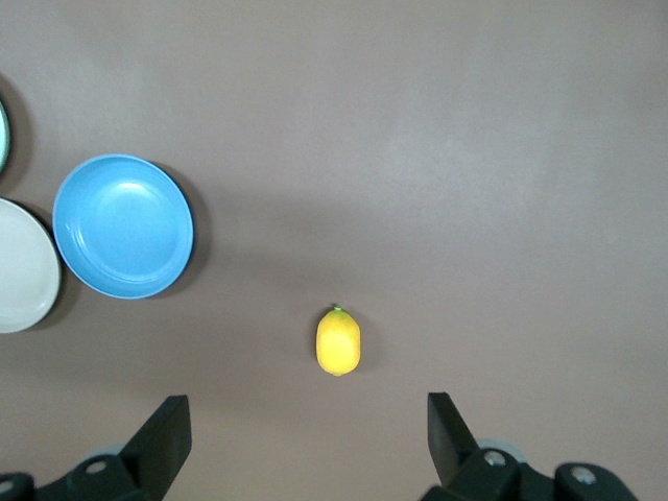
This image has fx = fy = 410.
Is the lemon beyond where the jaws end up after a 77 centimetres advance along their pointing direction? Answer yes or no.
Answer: No
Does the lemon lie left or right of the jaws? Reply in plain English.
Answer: Right.
